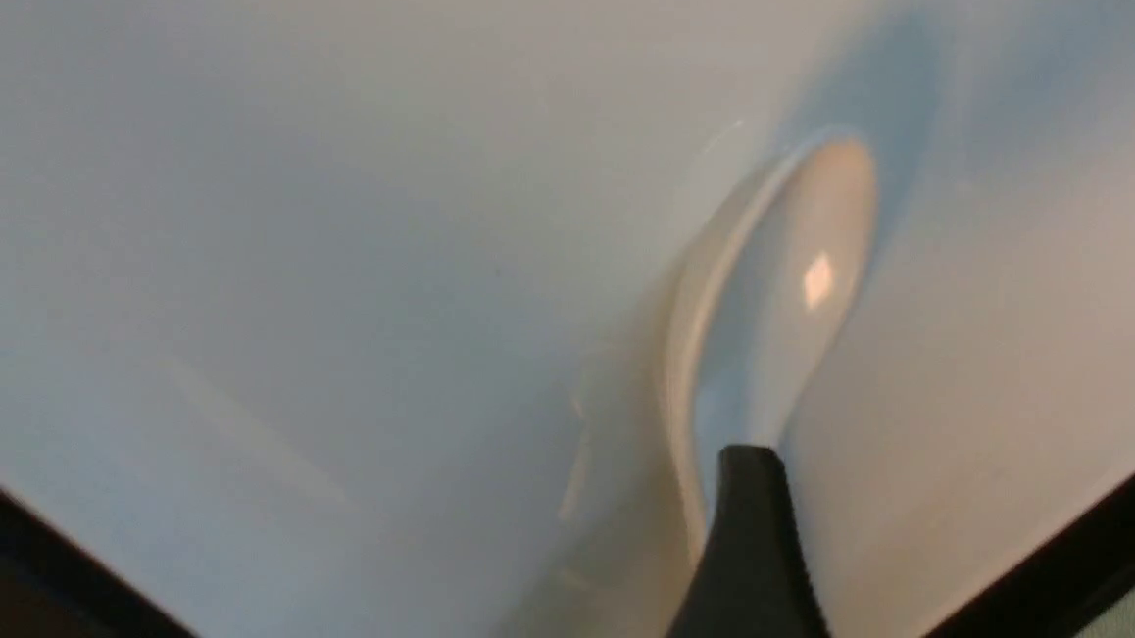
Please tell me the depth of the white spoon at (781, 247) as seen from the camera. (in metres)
0.159 metres
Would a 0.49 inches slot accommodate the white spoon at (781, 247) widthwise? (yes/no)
no
